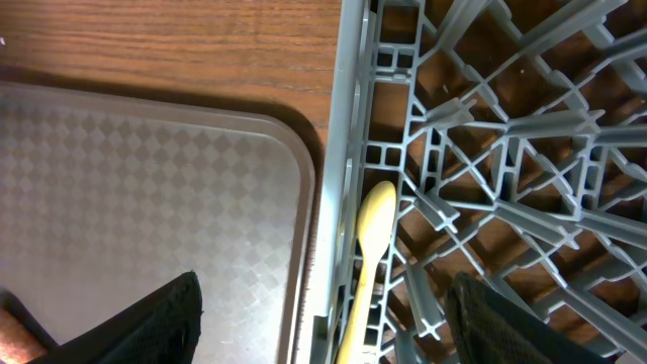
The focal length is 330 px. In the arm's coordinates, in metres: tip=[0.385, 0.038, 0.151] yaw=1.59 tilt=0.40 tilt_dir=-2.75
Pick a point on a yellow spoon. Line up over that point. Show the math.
Yellow spoon: at (376, 216)
Going straight down, the gripper lands at: (340, 245)
Error right in the picture ≈ 0.018 m
Error up in the picture ≈ 0.005 m
Picture right, in the arm's axes = (cos(yaw), sin(yaw)) = (cos(1.59), sin(1.59)) = (-0.019, 1.000)
Picture up, in the arm's axes = (-sin(yaw), cos(yaw)) = (-1.000, -0.019)
Move = error right × picture right + error up × picture up = 0.018 × (-0.019, 1.000) + 0.005 × (-1.000, -0.019) = (-0.005, 0.018) m
Goal = tip + move = (0.385, 0.038) + (-0.005, 0.018) = (0.380, 0.056) m
Distance to move = √((-0.005)² + 0.018²) = 0.019 m
Lined up before moving (within 0.02 m)? 0.019 < 0.02, so yes
